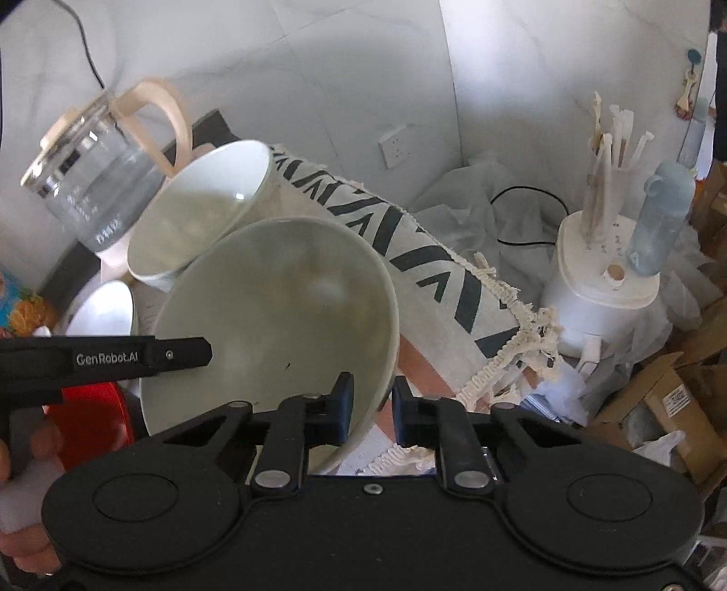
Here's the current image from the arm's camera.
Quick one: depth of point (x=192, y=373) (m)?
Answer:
~0.175 m
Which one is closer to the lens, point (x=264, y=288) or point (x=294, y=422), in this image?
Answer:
Point (x=294, y=422)
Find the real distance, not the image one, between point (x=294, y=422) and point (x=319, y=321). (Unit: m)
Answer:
~0.130 m
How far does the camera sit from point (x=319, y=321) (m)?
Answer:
~0.207 m
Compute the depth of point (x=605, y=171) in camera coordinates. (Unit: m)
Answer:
~0.367 m
